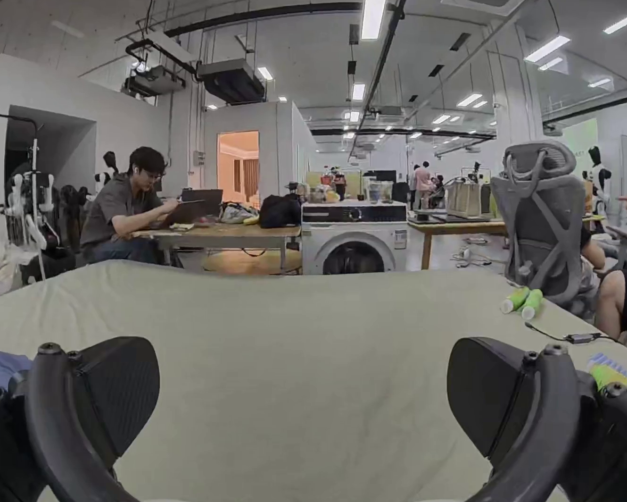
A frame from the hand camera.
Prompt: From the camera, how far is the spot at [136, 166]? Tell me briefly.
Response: Approximately 1.341 m.

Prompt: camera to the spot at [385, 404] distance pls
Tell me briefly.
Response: 0.431 m from the camera.

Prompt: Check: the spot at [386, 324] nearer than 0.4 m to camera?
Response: No

